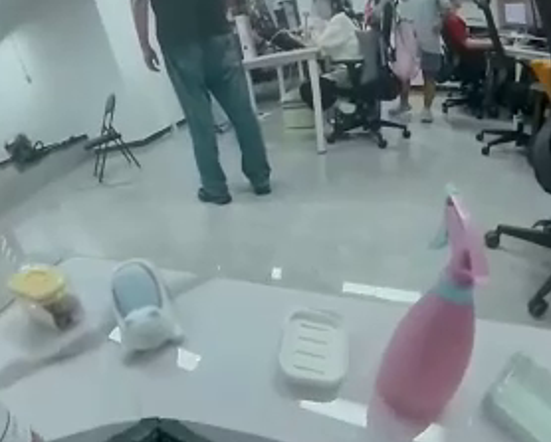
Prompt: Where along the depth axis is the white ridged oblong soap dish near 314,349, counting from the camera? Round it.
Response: 13 in

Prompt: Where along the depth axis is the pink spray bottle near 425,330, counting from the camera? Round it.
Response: 10 in

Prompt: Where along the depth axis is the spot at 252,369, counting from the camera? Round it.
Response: 13 in

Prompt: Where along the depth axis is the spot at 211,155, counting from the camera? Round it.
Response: 65 in

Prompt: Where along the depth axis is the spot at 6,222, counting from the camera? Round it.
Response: 87 in

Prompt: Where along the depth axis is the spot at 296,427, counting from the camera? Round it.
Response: 11 in

